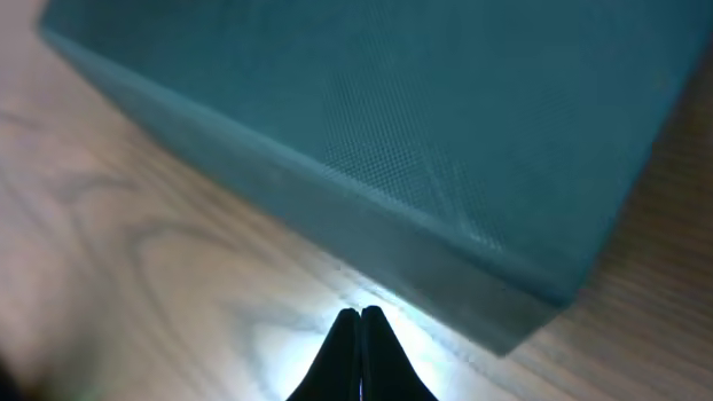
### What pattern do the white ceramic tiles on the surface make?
There are no tiles; the surface has a wood grain

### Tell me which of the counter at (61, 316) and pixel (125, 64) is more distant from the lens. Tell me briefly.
The counter at (61, 316) sits farther back.

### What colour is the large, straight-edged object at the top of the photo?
Dark teal

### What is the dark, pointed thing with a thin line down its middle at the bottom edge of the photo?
The gripper's tips

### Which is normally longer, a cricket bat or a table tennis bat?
A cricket bat

